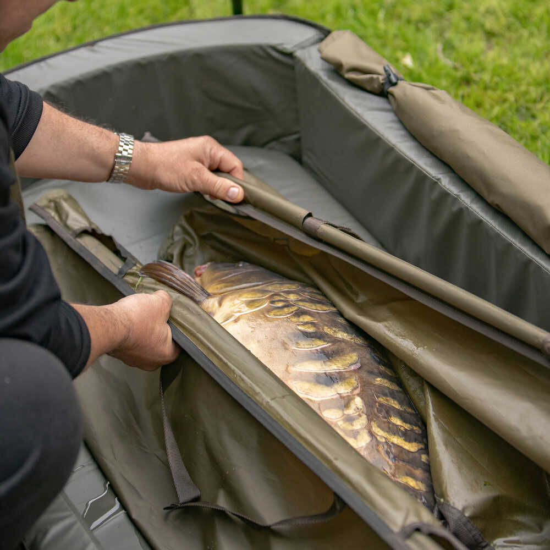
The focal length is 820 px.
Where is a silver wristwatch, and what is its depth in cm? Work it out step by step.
Location: (122, 158)
Opposite edges: (116, 182), (128, 133)
Span in the image = √((128 − 116)² + (182 − 133)²) = 50 px
Physical span ≈ 6.7 cm
Distance from the camera = focal length × physical span / span in the image = 820 × 6.7 / 50 = 109.9 cm
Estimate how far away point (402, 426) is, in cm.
90.7
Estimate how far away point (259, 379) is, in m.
0.85
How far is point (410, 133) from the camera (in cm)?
107.0
